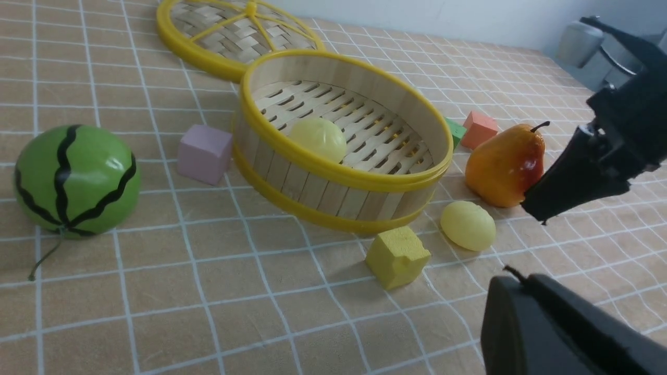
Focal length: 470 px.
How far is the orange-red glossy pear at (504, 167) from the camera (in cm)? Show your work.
Physical size ~ 8.7 cm
Edges: (500, 207), (509, 129)
Size in pixels = sqrt((509 - 500)**2 + (207 - 129)**2) = 79 px
Distance = focal length * physical size / size in pixels = 470 * 8.7 / 79 = 51.8 cm
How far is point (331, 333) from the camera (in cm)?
34.8
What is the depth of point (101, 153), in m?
0.309
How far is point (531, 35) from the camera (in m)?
1.099
